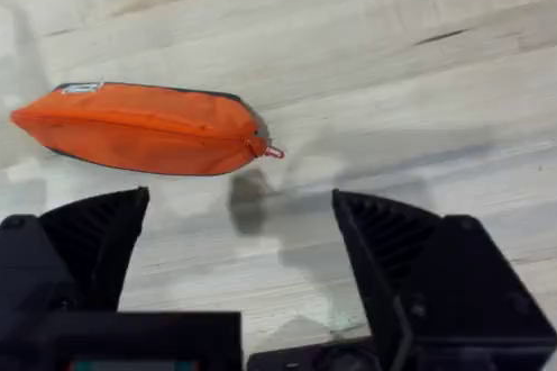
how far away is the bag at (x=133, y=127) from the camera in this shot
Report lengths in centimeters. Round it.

approximately 35 cm

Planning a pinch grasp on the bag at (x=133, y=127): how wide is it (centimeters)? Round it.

approximately 8 cm

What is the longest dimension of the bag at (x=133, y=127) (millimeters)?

approximately 238 mm

